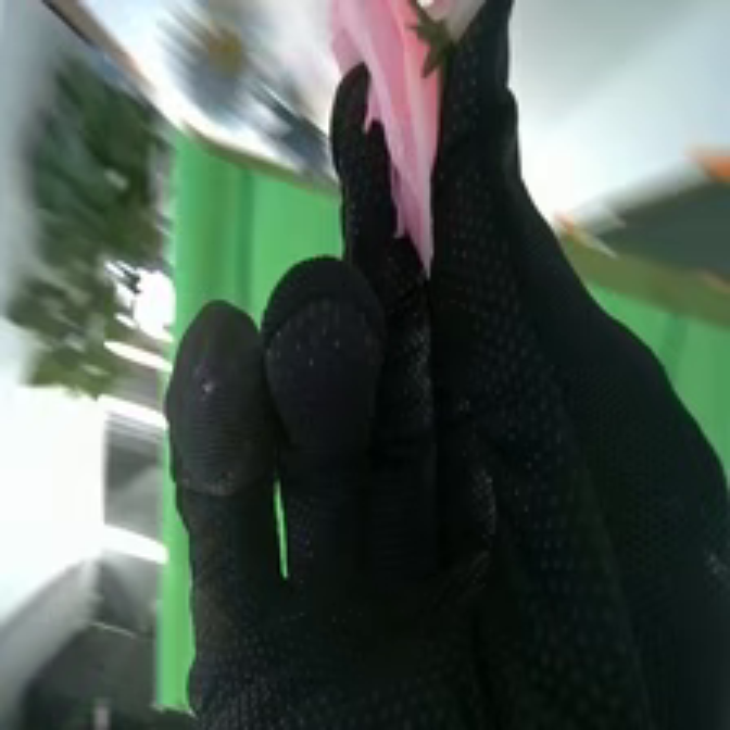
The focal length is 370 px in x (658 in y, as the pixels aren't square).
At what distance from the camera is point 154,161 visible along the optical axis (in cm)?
268.7

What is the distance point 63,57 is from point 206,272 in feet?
6.974

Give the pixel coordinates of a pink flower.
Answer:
(399, 83)

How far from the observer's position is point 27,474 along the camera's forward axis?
2.577 meters

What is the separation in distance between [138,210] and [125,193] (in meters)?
0.105

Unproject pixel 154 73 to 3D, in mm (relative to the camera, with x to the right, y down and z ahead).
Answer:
(-134, -102, 229)

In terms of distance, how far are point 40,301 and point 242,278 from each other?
2.119m

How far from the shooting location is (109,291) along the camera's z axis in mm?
2649

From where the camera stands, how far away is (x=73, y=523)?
9.861 ft

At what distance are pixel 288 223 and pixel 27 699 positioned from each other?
320.9 cm

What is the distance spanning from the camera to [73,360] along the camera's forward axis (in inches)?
100.58

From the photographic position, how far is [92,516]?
10.452ft

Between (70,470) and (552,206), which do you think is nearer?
(552,206)

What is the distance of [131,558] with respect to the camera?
10.717 ft

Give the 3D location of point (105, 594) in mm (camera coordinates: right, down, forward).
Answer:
(-2339, 1162, 3247)

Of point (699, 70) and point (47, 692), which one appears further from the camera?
point (47, 692)

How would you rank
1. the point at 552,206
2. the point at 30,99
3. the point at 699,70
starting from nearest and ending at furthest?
the point at 699,70
the point at 552,206
the point at 30,99

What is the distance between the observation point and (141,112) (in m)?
2.562
